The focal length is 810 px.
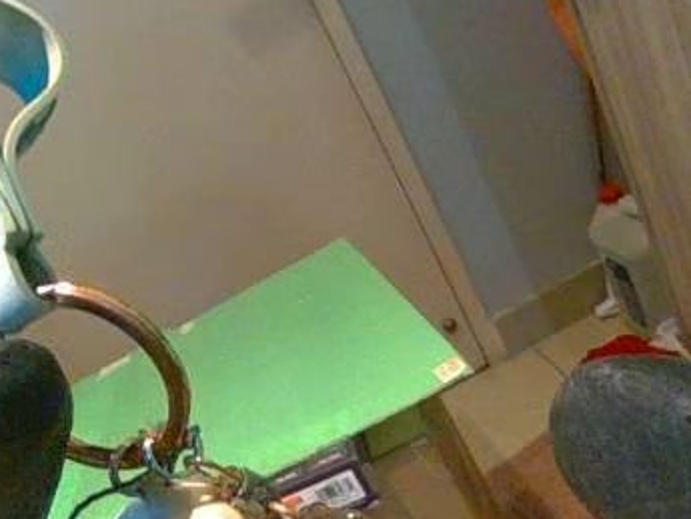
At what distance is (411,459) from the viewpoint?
0.705 metres

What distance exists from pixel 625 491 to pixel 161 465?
62 millimetres

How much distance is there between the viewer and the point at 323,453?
66.5 centimetres

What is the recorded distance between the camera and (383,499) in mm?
716

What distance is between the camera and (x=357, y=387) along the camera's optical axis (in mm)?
721

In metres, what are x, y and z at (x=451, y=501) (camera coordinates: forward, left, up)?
(0.724, -0.094, -0.218)

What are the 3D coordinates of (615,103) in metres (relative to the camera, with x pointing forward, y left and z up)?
(1.114, -0.349, 0.201)

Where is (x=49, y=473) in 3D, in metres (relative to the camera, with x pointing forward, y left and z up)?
(0.088, 0.034, -0.024)

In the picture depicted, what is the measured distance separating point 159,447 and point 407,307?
0.704 metres

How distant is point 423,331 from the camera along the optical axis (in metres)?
0.754

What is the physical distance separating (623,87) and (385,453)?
619 mm

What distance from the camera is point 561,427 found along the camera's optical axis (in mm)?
104

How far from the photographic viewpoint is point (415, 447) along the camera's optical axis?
0.703 meters

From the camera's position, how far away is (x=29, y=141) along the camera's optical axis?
11.4cm

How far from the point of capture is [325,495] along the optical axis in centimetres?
65.0
